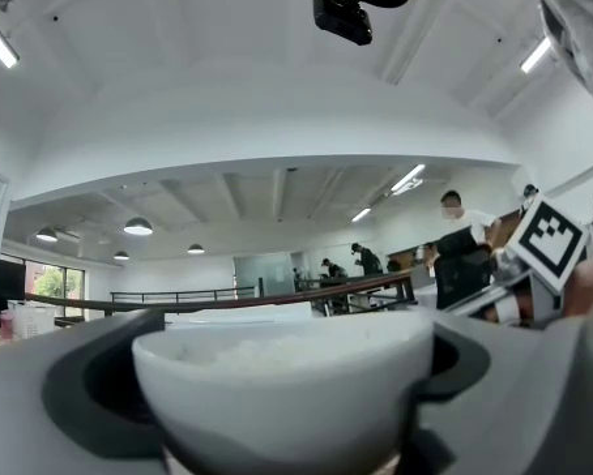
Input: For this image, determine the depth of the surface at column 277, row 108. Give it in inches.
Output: 69.7 in
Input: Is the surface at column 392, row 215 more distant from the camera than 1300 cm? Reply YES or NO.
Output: NO
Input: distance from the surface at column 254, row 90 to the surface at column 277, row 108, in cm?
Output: 39.0 cm
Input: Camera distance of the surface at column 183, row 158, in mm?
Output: 1517 mm
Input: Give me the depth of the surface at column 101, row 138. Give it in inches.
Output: 55.9 in
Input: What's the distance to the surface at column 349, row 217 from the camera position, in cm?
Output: 593.0 cm
